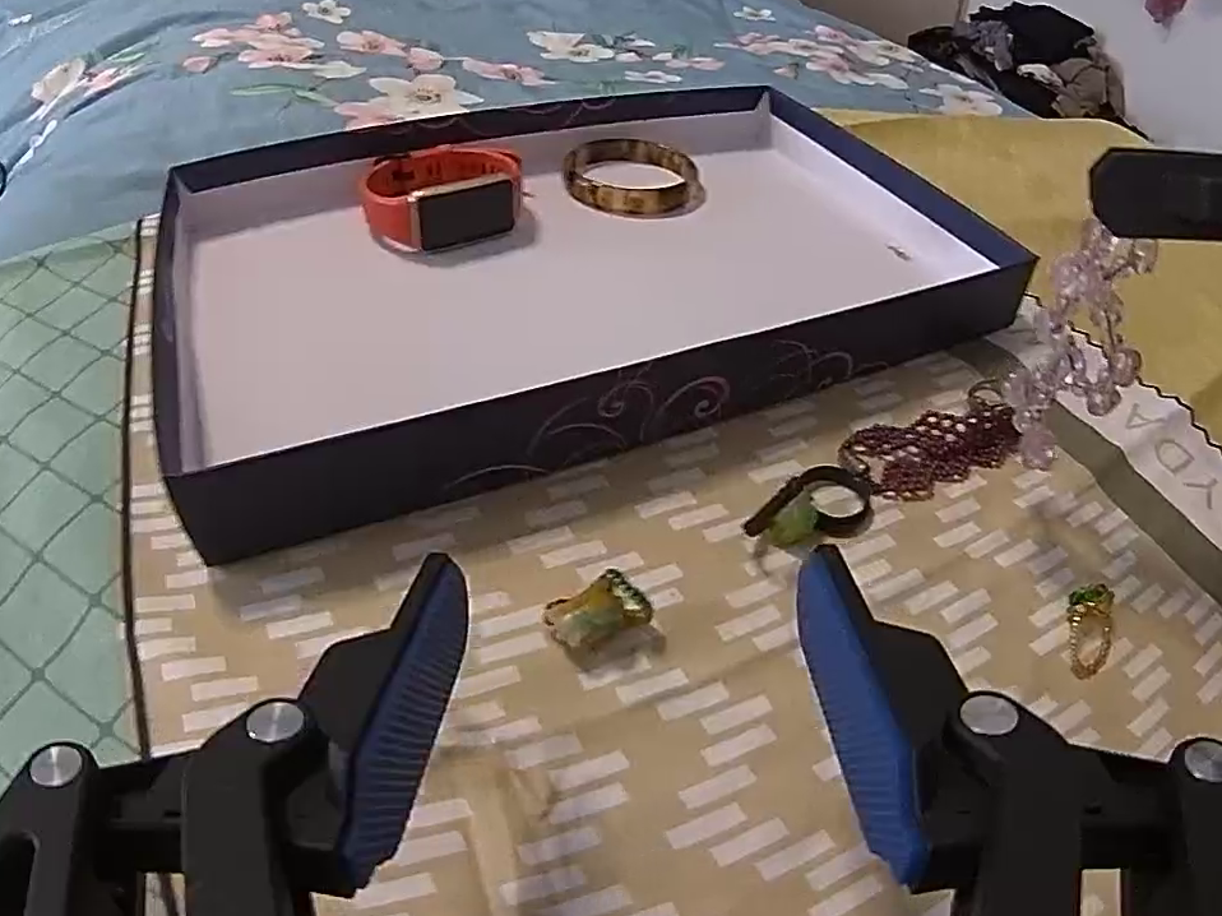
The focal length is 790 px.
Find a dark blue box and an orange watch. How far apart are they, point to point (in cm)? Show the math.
Dark blue box: pixel (498, 439), depth: about 19.3 cm
Orange watch: pixel (447, 203), depth: about 28.0 cm
Difference in the image plane: about 8.6 cm
Depth difference = 28.0 - 19.3 = 8.7 cm
Straight-line distance = sqrt(difference in the image plane^2 + depth difference^2) = sqrt(8.6^2 + 8.7^2) = 12.2 cm
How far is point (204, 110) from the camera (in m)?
0.506
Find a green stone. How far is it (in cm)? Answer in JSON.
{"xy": [810, 509], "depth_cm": 19.5}
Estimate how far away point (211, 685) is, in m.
0.146
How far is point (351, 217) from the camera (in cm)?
31.0
